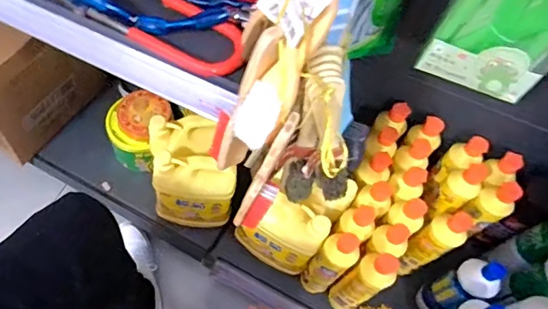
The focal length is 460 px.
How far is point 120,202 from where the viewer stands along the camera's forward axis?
93.1 cm

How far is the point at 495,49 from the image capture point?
53.3cm

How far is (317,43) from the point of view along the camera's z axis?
37.5 cm

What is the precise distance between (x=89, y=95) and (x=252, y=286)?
55.4 cm

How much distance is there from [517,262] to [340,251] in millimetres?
321

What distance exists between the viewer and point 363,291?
0.774 m

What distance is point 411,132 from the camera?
2.859 feet

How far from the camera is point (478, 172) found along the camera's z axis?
2.692 ft

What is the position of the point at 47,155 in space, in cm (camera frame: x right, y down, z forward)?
(-50.8, 0.2, 95.1)

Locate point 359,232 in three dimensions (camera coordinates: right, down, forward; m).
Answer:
(0.127, 0.124, 0.764)

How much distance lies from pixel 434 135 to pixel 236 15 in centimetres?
44.3

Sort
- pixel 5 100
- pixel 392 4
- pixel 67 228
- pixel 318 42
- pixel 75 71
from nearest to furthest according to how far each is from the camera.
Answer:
pixel 318 42 < pixel 67 228 < pixel 392 4 < pixel 5 100 < pixel 75 71

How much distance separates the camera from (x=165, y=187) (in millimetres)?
793

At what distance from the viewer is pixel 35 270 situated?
466 mm

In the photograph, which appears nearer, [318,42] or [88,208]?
[318,42]

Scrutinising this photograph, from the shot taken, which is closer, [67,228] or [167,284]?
[67,228]

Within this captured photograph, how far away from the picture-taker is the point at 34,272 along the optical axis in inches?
18.23

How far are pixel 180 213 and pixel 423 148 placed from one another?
431mm

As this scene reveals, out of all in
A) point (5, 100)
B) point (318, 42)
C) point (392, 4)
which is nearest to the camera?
point (318, 42)

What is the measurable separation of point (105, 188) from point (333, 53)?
0.679 m

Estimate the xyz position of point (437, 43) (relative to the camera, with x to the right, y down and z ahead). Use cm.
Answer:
(17.0, -11.9, 55.0)

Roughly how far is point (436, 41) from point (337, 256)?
0.354m

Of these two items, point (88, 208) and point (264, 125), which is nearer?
point (264, 125)
